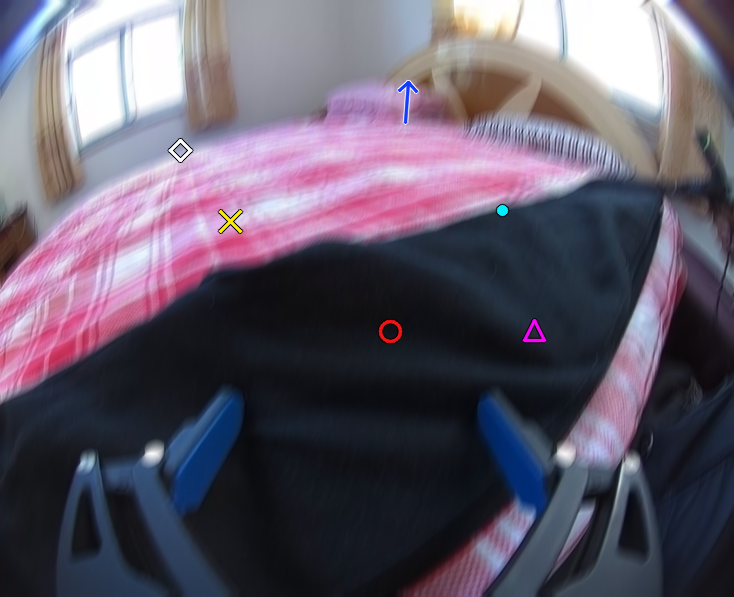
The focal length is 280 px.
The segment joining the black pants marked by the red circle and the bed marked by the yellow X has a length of 199 millimetres.
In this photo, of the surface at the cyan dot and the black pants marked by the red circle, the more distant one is the surface at the cyan dot.
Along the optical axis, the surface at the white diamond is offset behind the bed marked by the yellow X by 1256 millimetres.
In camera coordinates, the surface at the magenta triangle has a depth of 128 millimetres.
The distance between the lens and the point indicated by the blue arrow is 1244 millimetres.
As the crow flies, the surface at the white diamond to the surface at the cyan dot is 2226 millimetres.
